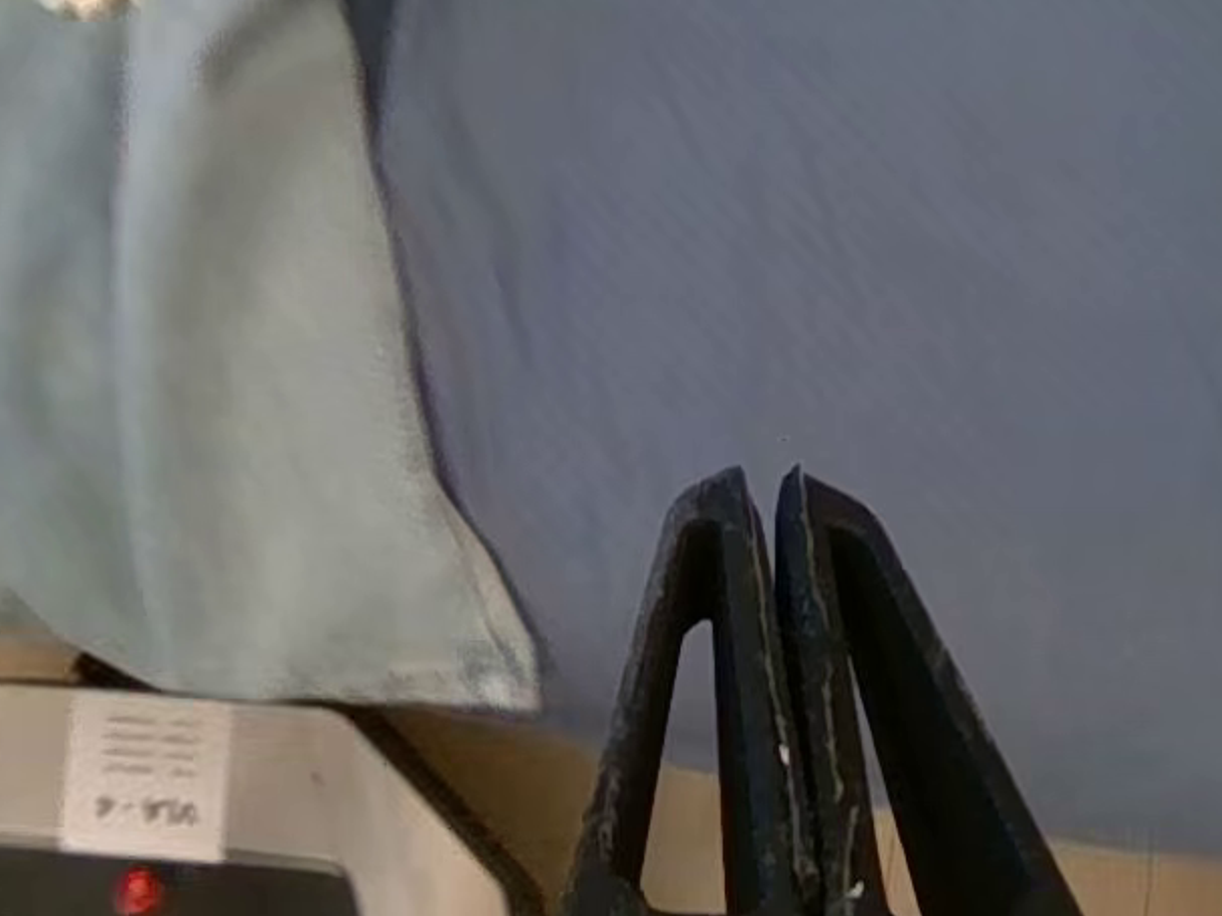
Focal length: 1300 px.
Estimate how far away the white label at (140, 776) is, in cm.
92.2
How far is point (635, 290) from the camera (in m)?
0.439
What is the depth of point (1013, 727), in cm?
42.3
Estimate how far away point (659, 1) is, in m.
0.441
